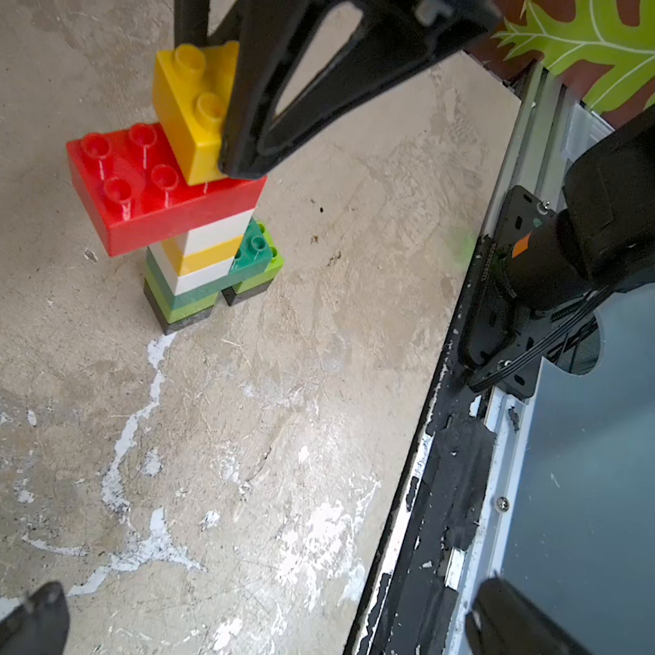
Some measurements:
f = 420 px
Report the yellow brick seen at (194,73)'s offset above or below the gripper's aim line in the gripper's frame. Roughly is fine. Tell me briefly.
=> Just 10 cm up.
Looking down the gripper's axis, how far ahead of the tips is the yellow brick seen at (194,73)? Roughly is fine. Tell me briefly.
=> About 9 cm, forward only.
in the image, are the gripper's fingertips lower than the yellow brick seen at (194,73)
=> Yes.
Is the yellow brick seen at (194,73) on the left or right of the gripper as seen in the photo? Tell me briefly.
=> Looks like left.
